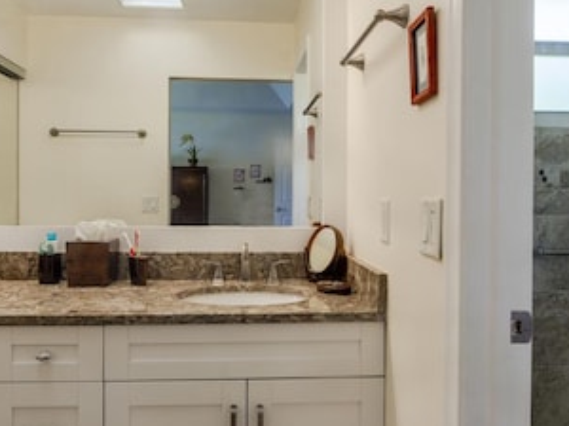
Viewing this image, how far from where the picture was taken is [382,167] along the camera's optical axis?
1.39 metres

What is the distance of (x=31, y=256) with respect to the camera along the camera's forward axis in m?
1.78

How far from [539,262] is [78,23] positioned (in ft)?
6.36

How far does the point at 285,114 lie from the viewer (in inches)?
74.4

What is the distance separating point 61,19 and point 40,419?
4.49 feet

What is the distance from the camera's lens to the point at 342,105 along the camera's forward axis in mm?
1851

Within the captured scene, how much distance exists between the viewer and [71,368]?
1303mm

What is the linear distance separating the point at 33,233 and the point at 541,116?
1939 millimetres

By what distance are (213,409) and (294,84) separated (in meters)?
1.17

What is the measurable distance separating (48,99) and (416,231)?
1.44 meters

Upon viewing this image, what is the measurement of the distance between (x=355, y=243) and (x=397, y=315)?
1.54 feet

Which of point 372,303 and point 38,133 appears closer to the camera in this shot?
point 372,303

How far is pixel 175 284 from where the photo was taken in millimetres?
1750

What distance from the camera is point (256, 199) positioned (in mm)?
1867

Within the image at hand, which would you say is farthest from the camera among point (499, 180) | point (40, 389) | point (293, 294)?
point (293, 294)

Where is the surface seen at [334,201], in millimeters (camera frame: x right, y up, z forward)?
(181, 47, 1869)

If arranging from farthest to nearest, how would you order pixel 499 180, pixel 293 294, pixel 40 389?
pixel 293 294
pixel 40 389
pixel 499 180

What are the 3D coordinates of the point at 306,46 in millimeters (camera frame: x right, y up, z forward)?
(78, 635, 1876)

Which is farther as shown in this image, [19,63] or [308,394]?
[19,63]

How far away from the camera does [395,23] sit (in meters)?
1.23

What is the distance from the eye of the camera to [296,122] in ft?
6.20

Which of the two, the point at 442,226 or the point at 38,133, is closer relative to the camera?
the point at 442,226

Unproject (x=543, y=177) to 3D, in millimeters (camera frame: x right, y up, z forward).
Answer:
(969, 141, 1932)
